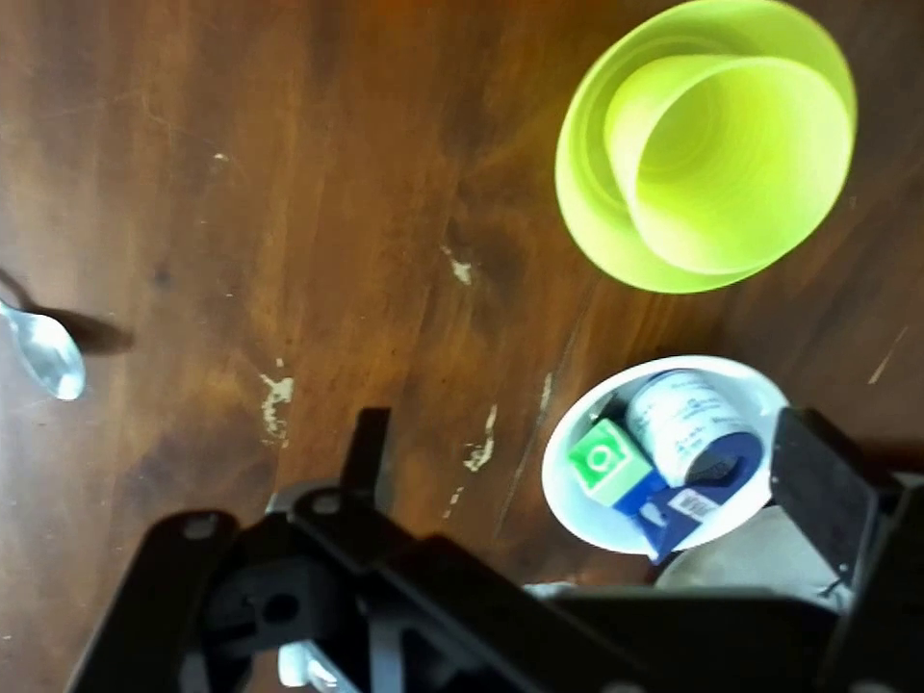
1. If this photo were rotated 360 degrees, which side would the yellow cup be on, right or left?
right
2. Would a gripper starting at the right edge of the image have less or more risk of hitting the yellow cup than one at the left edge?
more
